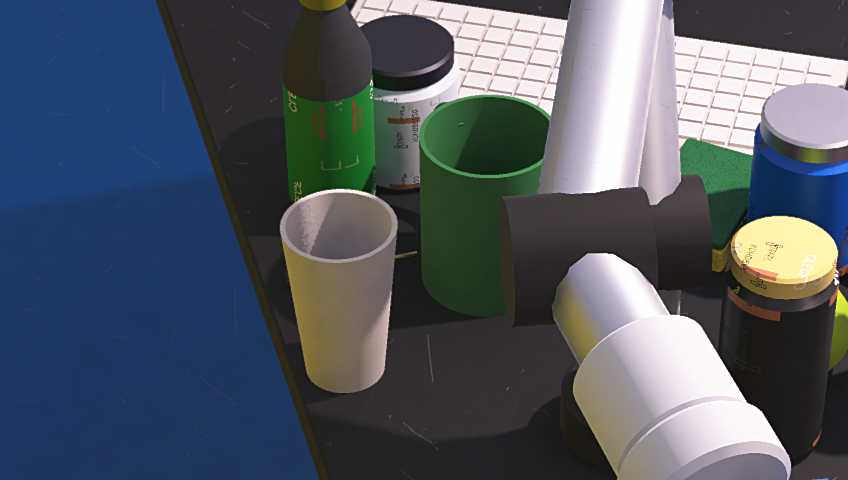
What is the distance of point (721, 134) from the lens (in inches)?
64.59

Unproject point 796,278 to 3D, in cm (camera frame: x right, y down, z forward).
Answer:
(20.3, 2.1, 133.1)

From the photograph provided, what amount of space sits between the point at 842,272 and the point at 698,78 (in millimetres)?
214

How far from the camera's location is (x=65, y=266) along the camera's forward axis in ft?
8.415

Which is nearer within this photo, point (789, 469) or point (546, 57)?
point (789, 469)

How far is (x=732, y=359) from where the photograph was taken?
1381mm

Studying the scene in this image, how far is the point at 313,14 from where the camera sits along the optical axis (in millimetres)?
1502

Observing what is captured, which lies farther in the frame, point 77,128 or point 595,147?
point 77,128

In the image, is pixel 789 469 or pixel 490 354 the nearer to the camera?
pixel 789 469

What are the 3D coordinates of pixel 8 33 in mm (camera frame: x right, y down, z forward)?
(-494, -245, 2904)

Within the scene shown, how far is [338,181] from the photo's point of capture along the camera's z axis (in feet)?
5.128

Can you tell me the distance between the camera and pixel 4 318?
8.207 feet

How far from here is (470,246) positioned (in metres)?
1.491

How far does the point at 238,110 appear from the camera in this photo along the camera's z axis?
1699 millimetres

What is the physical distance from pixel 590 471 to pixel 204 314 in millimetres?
1132

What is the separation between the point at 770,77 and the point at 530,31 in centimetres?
17.5

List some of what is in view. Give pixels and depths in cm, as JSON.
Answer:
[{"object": "jar", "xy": [781, 324], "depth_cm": 134.6}]

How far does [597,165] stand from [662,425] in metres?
0.167
